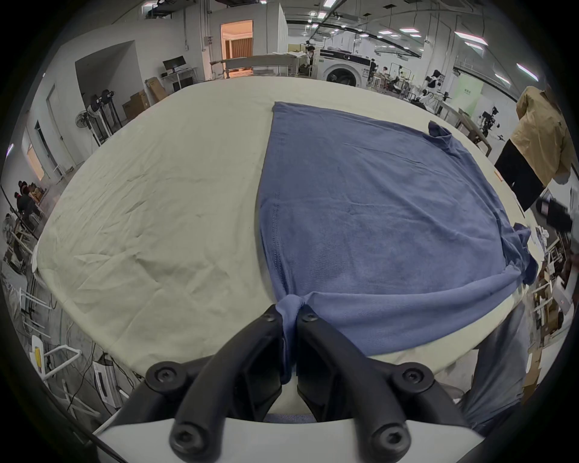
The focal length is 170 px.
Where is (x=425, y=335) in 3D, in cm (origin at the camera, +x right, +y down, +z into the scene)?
(15.1, 11.7, 12.8)

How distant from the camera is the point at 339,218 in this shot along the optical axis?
0.172 meters

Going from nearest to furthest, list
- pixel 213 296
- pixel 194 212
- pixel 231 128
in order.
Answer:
pixel 213 296 < pixel 194 212 < pixel 231 128

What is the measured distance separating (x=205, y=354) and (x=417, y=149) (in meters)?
0.491

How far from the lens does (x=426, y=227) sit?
0.609 feet

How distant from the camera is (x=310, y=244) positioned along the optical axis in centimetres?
16.0

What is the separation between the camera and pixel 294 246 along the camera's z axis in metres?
0.154

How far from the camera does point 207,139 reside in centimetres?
24.0

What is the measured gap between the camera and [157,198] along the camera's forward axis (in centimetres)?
16.3

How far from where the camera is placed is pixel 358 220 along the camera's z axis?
0.565 ft

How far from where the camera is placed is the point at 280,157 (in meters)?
0.214

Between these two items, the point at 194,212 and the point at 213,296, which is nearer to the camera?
the point at 213,296

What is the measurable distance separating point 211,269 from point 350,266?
129mm

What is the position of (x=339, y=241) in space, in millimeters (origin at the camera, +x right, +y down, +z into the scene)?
(50, 9, 170)

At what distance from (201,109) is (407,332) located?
60.0 centimetres

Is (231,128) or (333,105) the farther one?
(333,105)

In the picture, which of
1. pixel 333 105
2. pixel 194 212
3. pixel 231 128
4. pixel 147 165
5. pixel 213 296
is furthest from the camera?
pixel 333 105

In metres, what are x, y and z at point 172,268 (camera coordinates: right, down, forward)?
(-0.104, 0.032, 0.127)

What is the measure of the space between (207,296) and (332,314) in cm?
10.8

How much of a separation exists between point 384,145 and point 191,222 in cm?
34.3

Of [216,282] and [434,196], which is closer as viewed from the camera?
[216,282]

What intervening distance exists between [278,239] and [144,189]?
0.641 ft

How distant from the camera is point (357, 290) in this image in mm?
149
